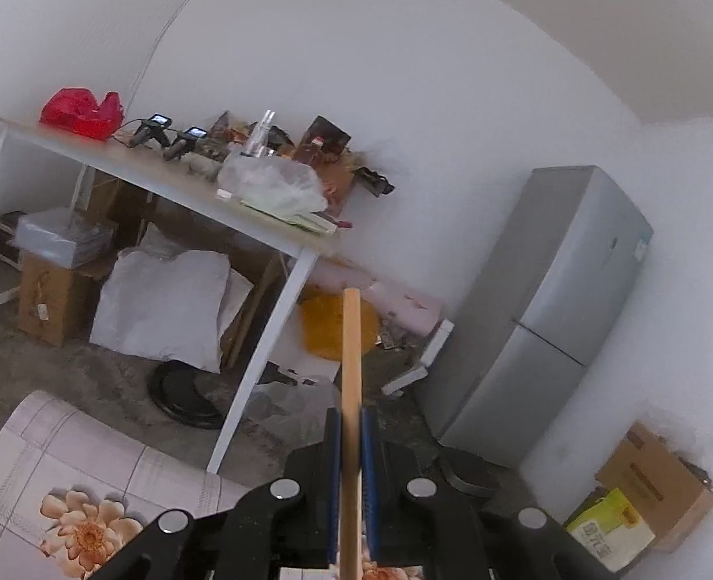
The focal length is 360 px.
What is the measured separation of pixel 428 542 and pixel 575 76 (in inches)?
108.23

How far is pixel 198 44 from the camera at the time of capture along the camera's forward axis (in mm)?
1620

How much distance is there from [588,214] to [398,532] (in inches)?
68.77

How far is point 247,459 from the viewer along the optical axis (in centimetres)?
97.7

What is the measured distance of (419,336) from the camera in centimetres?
183.5

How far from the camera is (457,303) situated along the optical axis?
205.2 cm

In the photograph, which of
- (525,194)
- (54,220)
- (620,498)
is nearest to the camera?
(620,498)

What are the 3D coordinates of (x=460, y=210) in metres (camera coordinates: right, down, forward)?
(0.589, -0.458, 1.938)

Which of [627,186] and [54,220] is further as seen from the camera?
[627,186]

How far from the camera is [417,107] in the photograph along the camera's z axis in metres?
1.79

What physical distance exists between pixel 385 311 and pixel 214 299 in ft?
2.73

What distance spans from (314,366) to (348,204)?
903 mm

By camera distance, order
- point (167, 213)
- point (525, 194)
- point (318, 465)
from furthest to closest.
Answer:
point (525, 194)
point (167, 213)
point (318, 465)

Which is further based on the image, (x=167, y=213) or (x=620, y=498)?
(x=167, y=213)

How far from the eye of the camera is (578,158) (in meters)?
1.88

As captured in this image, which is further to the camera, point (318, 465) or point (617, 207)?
point (617, 207)

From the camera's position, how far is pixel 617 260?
1.43 m

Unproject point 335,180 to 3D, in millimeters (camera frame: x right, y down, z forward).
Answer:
(-93, -508, 1589)

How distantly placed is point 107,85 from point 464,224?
2.27 metres

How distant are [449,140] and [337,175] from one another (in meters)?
0.72

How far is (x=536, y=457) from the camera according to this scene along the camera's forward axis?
1.65m

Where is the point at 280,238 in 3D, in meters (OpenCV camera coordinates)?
(-0.154, -0.107, 0.710)

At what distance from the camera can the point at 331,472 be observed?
8.1 centimetres
